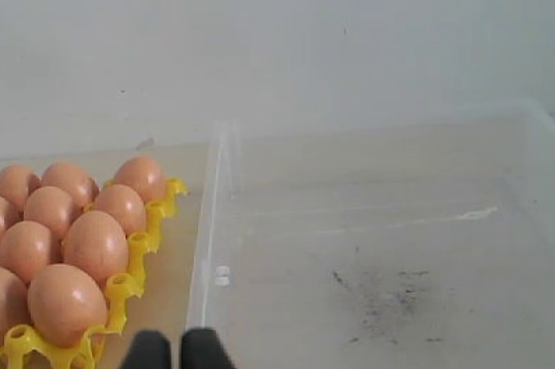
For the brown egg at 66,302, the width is 0.04 meters.
